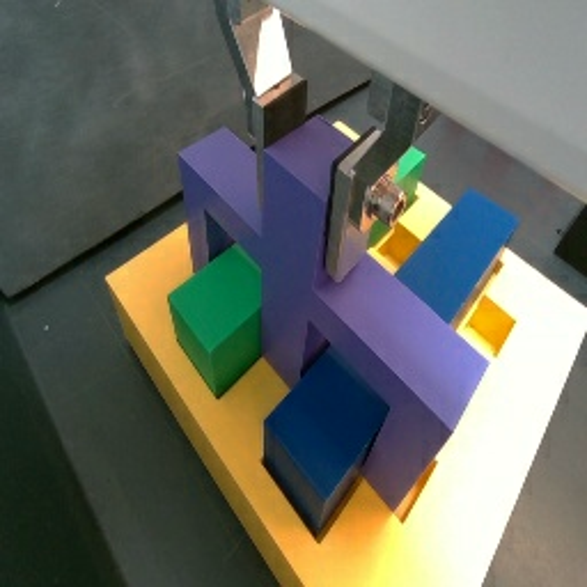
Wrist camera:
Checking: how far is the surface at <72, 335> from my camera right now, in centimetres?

26.3 cm

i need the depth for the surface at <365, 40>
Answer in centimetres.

7.3 cm

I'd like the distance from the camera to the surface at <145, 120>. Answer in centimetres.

31.8 cm

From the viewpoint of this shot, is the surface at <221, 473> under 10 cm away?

no

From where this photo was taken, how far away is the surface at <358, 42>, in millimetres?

75 mm

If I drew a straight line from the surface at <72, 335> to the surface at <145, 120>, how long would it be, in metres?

0.153 m

